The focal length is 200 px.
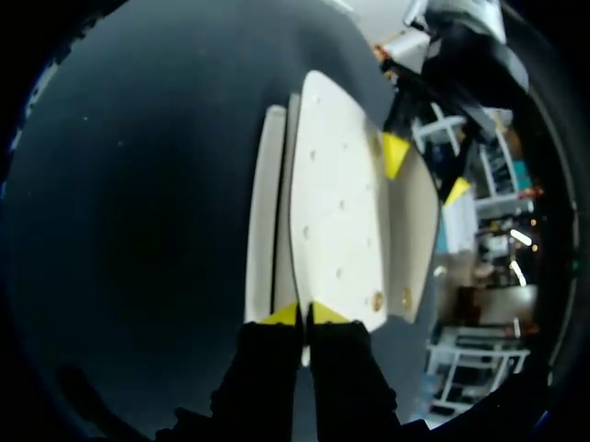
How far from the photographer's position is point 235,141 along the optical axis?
0.456 feet

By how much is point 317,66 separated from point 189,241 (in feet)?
0.949

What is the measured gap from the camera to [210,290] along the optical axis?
0.117 metres

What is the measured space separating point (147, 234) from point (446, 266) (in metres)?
4.175

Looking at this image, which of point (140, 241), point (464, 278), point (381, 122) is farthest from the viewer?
point (464, 278)

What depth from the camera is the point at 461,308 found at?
2.891m

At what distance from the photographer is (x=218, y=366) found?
10.8cm

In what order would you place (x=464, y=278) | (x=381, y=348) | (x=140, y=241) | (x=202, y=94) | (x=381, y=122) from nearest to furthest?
(x=140, y=241), (x=202, y=94), (x=381, y=348), (x=381, y=122), (x=464, y=278)

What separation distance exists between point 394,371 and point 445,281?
3.792m

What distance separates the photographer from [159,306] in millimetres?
94

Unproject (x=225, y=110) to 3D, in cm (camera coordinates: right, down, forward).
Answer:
(-6.7, -10.1, 13.5)

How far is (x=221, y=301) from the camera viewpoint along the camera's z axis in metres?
0.120

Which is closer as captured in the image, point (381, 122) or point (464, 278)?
point (381, 122)

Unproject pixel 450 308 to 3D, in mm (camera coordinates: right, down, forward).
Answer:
(3057, 1670, 3036)

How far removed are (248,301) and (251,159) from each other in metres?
0.108

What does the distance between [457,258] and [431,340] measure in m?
2.009

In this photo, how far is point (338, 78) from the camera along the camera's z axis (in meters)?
0.245

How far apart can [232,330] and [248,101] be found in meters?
0.192

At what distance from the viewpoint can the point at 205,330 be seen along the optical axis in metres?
0.109

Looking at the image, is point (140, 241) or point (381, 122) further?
point (381, 122)

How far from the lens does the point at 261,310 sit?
5.12 inches

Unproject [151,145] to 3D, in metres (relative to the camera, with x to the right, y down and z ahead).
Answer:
(-0.108, -0.059, 0.098)

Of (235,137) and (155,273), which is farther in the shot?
(235,137)
